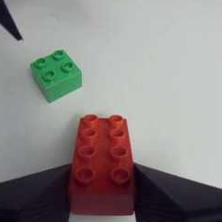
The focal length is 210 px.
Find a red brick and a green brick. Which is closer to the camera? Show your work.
Red brick: pixel (103, 162), depth ≈ 11.0 cm
Green brick: pixel (57, 74), depth ≈ 15.5 cm
Compare the depths: 11.0 < 15.5
Closer to the camera: red brick
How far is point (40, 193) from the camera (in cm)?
5.6
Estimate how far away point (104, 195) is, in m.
0.09
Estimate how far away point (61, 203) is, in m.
0.08
